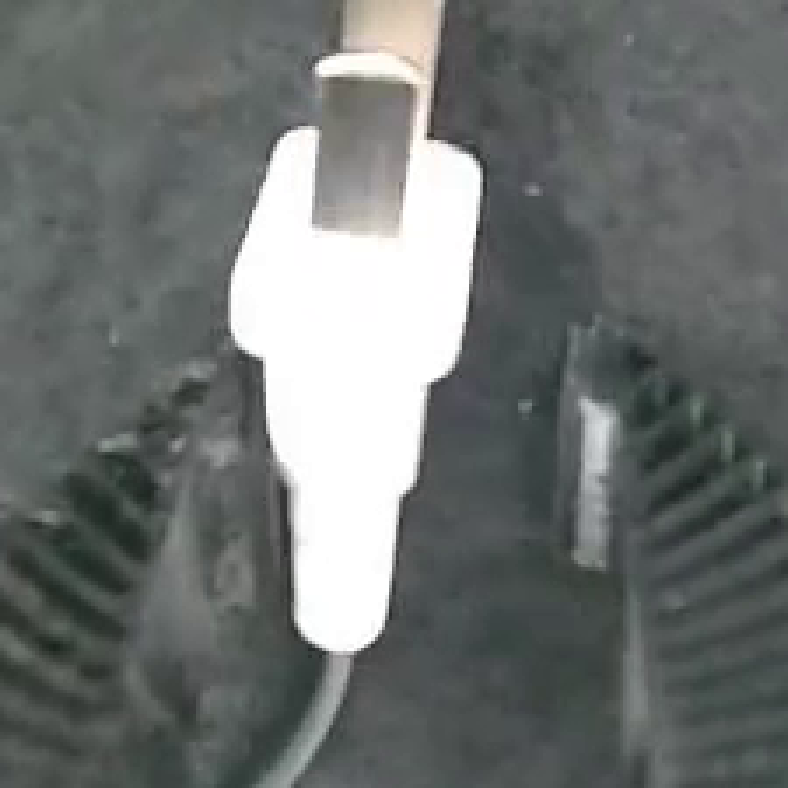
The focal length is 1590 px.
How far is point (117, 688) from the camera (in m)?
0.090
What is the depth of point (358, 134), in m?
0.101
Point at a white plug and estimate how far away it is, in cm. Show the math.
Pixel: (351, 278)
Endpoints: (232, 275), (462, 337)
Size in pixels = √((462 − 232)² + (337 − 275)²) = 238 px
True size ≈ 1.6 cm
Distance = focal length × true size / size in pixels = 1590 × 1.6 / 238 = 10.7 cm
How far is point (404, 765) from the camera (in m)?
0.139
